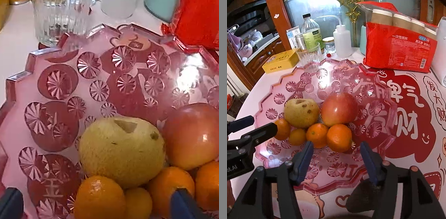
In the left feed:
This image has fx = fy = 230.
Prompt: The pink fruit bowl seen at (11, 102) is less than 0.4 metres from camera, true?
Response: yep

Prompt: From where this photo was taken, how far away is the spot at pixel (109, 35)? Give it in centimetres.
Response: 25.1 centimetres

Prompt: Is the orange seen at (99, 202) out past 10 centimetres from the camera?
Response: yep

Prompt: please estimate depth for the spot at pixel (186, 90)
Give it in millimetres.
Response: 266 millimetres

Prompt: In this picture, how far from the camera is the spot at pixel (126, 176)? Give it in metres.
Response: 0.168 metres

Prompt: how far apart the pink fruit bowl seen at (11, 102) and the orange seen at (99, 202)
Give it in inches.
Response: 4.0 inches

